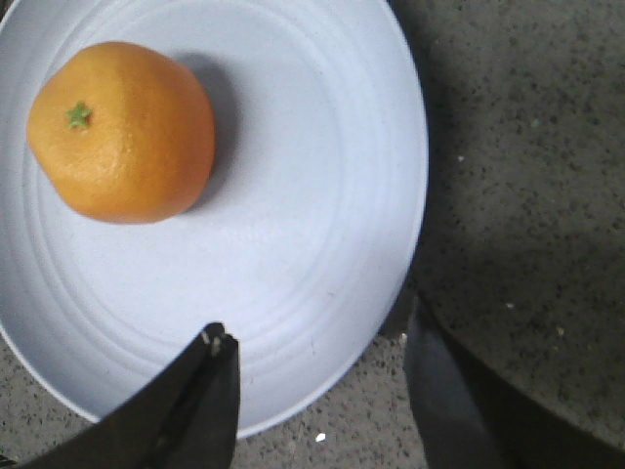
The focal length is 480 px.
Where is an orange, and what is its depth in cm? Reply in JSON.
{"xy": [120, 129], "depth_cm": 17.4}
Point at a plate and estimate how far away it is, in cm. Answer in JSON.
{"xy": [291, 251], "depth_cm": 21.7}
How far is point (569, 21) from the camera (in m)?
0.186
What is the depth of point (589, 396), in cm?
18.2
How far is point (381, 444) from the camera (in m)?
0.206
